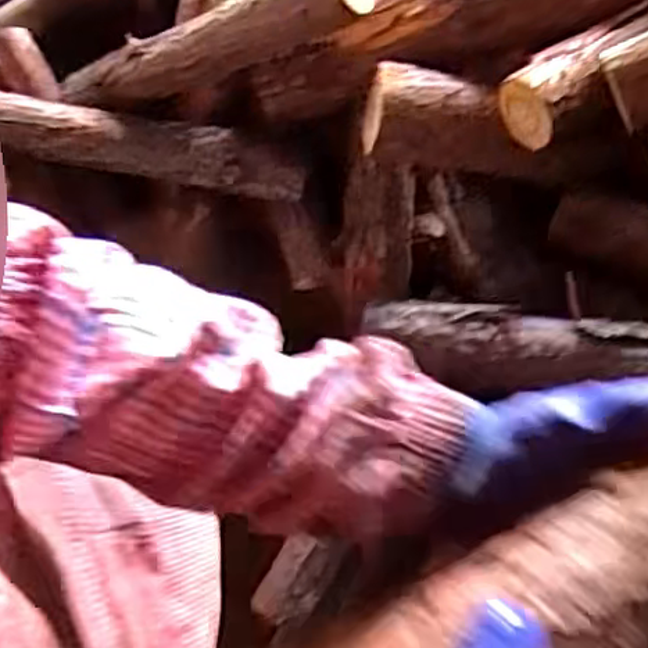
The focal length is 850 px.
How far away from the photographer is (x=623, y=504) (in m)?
0.35

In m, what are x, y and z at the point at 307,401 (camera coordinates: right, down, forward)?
(-0.007, 0.034, 0.375)

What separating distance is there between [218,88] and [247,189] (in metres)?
0.15

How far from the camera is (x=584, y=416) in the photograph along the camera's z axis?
0.36 meters

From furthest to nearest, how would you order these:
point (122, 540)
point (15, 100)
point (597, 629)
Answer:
point (15, 100), point (122, 540), point (597, 629)

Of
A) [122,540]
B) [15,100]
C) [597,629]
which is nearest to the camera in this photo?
[597,629]

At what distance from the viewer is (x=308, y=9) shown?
3.317 ft

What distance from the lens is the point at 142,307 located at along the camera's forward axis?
0.36 metres

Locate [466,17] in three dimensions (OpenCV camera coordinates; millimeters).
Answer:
(187, -402, 1116)

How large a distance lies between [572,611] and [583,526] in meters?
0.04

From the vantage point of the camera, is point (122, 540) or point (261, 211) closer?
point (122, 540)

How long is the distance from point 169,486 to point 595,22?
954mm

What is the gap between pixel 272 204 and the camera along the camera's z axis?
4.309 feet

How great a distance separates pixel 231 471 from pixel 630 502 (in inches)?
6.62

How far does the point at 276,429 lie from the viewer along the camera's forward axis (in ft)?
1.25

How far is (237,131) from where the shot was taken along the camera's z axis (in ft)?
4.10

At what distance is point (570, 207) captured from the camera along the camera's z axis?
1.10 m

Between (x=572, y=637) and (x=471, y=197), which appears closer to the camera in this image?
(x=572, y=637)

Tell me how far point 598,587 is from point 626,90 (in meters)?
0.77

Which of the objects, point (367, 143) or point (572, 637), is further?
point (367, 143)

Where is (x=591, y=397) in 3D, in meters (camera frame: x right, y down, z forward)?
(0.114, 0.031, 0.367)

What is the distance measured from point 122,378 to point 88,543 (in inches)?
8.84

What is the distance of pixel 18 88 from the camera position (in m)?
1.32
